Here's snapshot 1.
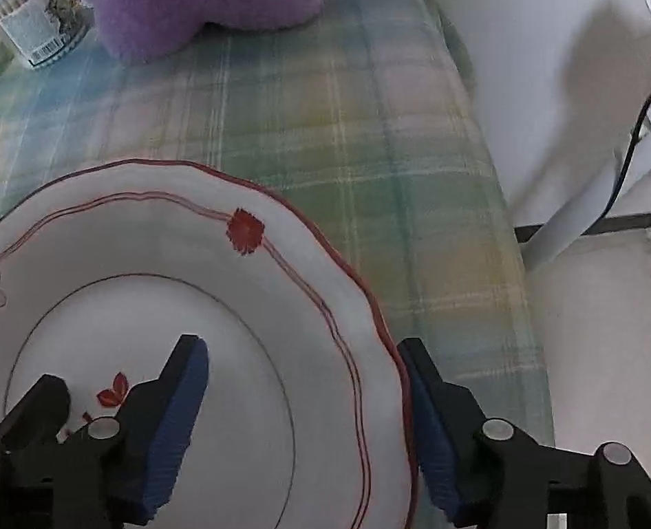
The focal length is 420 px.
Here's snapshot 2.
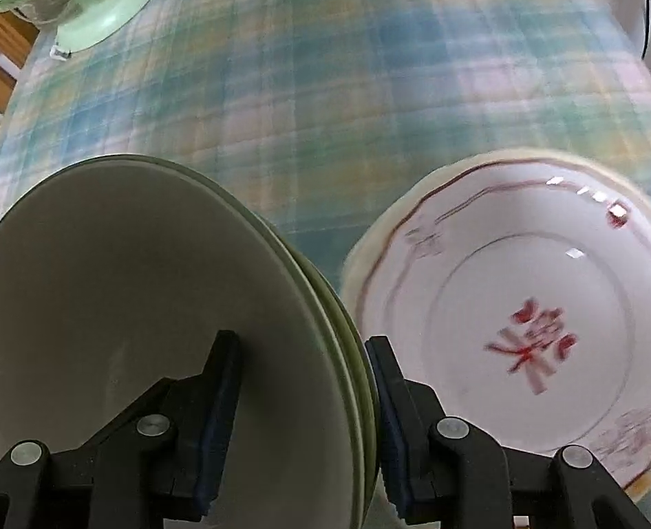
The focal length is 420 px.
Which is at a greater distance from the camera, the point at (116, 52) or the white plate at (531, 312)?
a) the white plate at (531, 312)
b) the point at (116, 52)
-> b
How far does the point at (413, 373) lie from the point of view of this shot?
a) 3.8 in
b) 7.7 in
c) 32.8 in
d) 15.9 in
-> b
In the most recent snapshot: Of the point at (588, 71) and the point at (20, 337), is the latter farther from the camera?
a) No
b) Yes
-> a
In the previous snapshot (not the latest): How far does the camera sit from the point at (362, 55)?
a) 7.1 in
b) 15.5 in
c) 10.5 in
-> a
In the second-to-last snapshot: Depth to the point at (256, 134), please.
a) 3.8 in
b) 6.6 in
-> b
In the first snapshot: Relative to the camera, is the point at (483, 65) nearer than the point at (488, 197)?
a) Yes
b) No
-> b
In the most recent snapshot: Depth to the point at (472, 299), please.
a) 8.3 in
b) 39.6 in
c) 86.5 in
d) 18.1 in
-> a
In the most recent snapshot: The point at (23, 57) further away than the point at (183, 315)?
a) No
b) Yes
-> b
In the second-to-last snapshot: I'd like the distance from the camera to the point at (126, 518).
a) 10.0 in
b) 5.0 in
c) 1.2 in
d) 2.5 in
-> d
